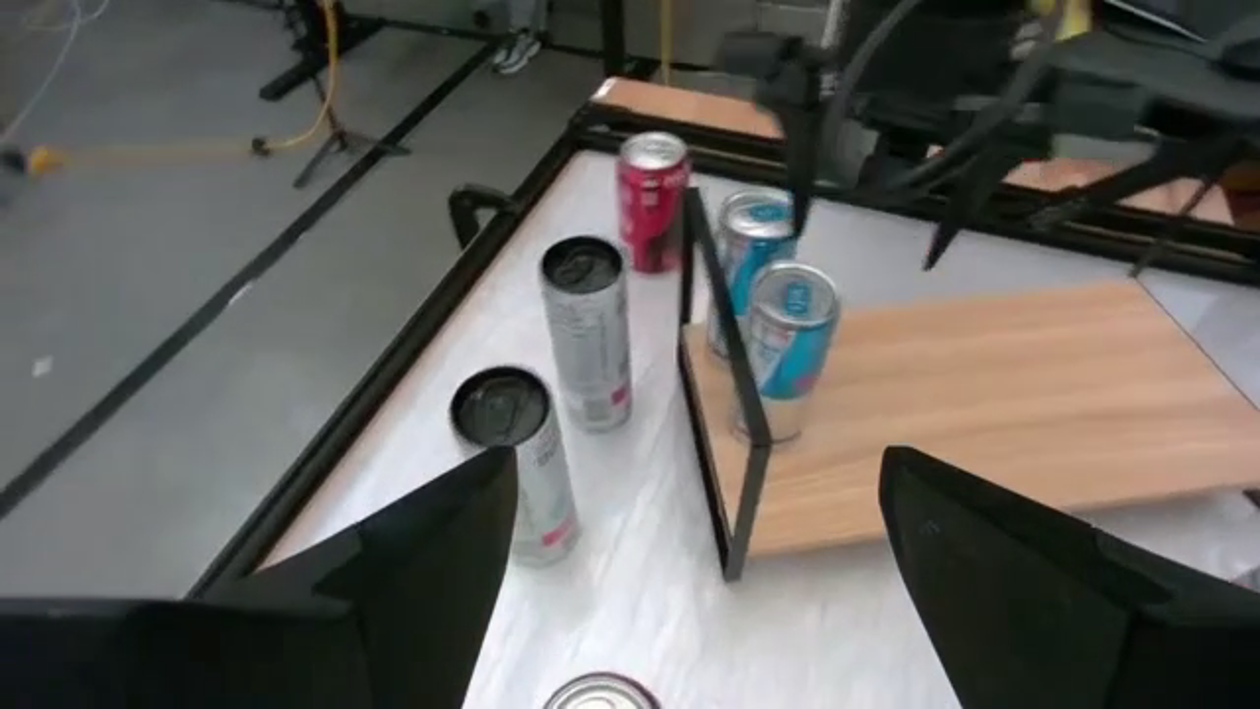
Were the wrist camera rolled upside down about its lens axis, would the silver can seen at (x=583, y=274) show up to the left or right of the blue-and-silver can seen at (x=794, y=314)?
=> right
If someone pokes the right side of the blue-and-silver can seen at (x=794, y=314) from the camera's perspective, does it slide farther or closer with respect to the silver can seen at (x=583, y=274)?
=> closer
